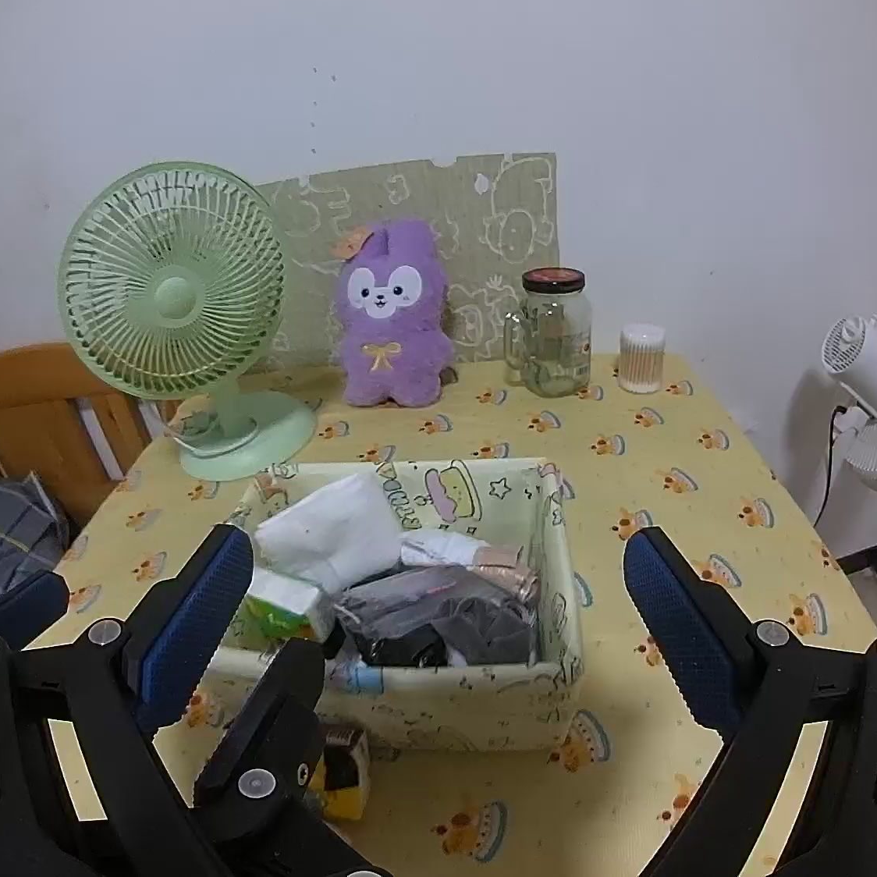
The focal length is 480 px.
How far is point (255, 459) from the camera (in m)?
0.488
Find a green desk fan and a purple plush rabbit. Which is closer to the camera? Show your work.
Green desk fan: pixel (174, 262), depth ≈ 34.1 cm
Purple plush rabbit: pixel (391, 290), depth ≈ 54.4 cm
Depths: 34.1 < 54.4
Closer to the camera: green desk fan
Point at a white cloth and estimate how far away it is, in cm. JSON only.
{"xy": [339, 537], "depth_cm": 28.9}
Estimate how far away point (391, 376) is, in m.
0.556
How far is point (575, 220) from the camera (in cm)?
57.5
